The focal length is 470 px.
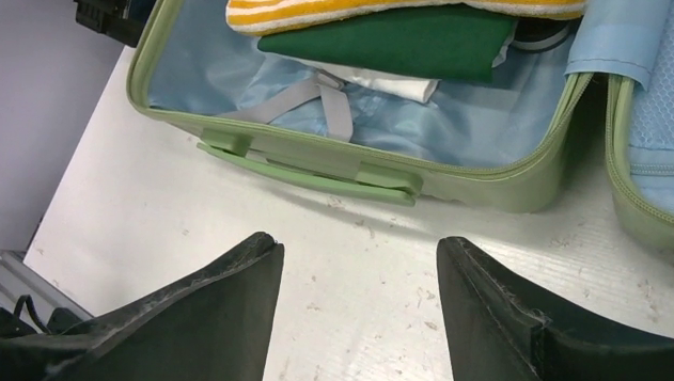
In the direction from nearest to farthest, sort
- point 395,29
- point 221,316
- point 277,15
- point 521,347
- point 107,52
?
point 521,347
point 221,316
point 395,29
point 277,15
point 107,52

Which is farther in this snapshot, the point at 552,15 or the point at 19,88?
the point at 19,88

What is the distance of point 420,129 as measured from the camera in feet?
1.279

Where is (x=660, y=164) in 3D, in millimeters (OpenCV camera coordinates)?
(172, -14, 234)

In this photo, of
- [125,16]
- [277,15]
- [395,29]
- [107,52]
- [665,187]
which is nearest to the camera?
[665,187]

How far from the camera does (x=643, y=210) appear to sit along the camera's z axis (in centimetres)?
21.7

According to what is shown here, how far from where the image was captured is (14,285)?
67.7 centimetres

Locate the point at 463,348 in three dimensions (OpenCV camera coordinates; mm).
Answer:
(31, 39, 113)

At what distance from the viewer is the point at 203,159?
1.856 feet

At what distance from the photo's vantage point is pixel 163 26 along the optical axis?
48.3 cm

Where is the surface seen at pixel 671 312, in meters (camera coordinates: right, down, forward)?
(0.224, 0.082, 0.295)

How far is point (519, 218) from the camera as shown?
0.363 m

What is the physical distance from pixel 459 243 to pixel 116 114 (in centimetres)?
66.9

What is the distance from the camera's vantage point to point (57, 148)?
2.435 ft

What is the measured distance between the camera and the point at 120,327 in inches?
2.96

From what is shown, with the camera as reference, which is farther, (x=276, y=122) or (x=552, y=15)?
(x=276, y=122)

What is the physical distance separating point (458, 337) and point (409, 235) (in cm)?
29.2

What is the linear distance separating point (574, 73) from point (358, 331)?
27.0 cm

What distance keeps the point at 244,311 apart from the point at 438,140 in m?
0.306

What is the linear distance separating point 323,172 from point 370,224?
84 mm

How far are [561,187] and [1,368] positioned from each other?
0.373 metres

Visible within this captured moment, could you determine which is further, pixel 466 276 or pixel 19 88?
pixel 19 88

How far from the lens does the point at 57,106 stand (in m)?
0.726
